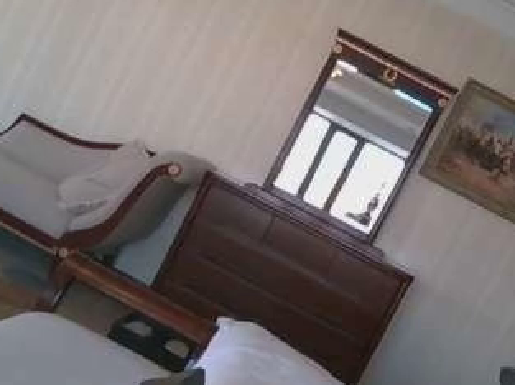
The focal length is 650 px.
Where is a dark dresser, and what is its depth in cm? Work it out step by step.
Pixel: (247, 257)
Endpoints: (181, 227), (383, 328)
Size in pixels = √((383 - 181)² + (328 - 227)²) = 226 px
Actual size ≈ 112.6 cm
Depth = focal length × actual size / size in pixels = 650 × 112.6 / 226 = 323.8 cm
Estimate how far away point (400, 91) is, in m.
3.621
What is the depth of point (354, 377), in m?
3.265
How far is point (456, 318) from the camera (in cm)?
370.9
